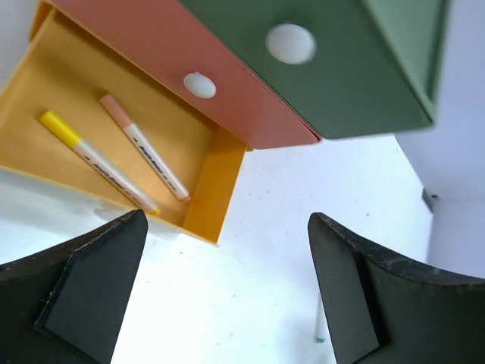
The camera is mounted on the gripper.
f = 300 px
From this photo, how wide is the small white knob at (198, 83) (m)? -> 0.022 meters
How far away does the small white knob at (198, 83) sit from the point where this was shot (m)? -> 0.187 meters
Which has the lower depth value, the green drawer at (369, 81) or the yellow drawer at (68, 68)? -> the green drawer
